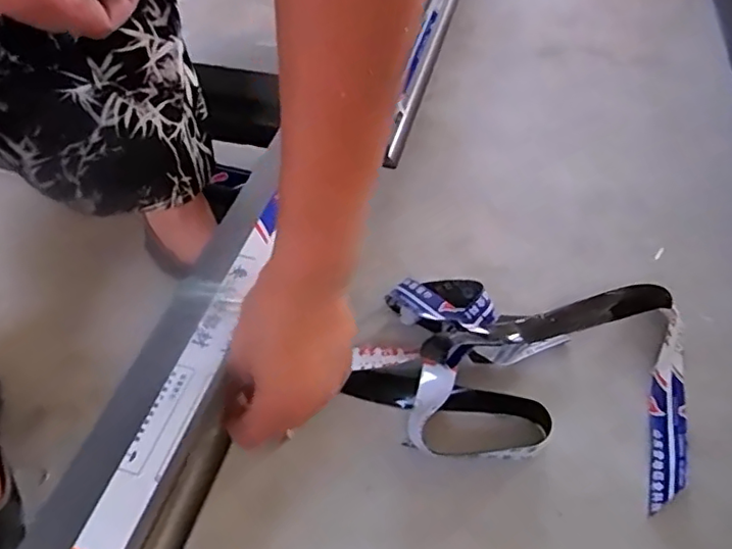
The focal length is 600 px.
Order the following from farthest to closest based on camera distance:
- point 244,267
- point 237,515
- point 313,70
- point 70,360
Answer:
point 70,360, point 237,515, point 244,267, point 313,70

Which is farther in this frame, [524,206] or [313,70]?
[524,206]

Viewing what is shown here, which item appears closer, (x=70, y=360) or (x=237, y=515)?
(x=237, y=515)

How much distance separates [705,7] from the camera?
3.677 ft

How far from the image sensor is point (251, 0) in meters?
1.299

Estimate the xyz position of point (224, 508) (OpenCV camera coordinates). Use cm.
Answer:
(-11.9, 19.6, 49.9)

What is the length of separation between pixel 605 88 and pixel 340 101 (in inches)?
31.65

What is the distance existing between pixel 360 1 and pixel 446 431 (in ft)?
1.361

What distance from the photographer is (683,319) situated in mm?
624

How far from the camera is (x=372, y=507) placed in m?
0.514

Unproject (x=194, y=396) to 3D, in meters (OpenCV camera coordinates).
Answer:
(-0.103, 0.073, 0.358)

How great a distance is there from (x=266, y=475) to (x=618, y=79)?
81.3 centimetres

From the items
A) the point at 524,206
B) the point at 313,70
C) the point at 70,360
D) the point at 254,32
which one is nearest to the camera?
the point at 313,70

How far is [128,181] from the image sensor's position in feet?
1.775

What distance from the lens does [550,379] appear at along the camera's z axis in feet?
1.928

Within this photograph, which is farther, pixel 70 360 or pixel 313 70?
pixel 70 360

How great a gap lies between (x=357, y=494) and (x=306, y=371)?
9.09 inches

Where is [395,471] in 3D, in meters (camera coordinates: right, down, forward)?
(0.026, 0.176, 0.529)

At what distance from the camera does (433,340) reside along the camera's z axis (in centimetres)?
56.3

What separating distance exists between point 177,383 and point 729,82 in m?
0.967

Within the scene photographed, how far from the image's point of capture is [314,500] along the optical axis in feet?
1.692

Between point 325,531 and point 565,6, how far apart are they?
1057 mm

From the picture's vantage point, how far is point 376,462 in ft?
1.754
